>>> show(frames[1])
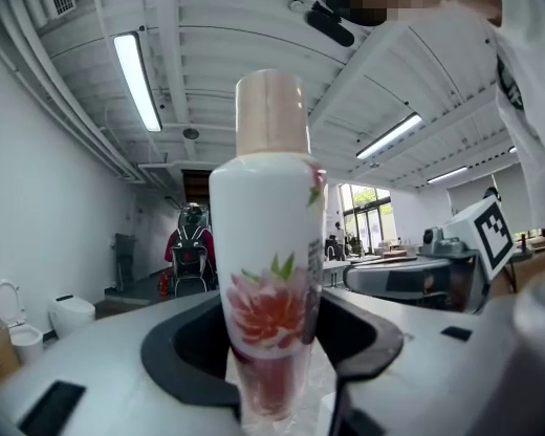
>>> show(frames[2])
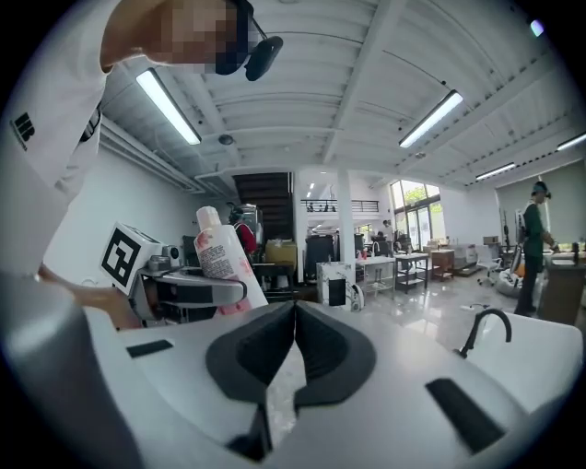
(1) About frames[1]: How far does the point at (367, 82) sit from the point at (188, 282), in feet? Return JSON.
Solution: {"estimate_ft": 10.2}
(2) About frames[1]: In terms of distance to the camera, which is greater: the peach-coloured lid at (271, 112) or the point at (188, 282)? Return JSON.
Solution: {"estimate": "point at (188, 282)"}
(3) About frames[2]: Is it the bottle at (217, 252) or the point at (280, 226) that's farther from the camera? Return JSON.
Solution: {"estimate": "point at (280, 226)"}
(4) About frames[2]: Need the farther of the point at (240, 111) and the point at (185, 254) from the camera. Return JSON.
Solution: {"estimate": "point at (185, 254)"}
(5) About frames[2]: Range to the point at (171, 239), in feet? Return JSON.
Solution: {"estimate_ft": 8.1}
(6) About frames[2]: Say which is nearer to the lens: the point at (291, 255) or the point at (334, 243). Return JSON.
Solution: {"estimate": "point at (291, 255)"}
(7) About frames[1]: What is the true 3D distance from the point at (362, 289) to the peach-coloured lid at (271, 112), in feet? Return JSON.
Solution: {"estimate_ft": 0.6}
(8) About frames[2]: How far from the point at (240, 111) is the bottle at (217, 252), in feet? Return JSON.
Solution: {"estimate_ft": 7.2}
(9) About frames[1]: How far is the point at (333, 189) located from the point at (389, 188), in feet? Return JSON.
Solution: {"estimate_ft": 6.4}
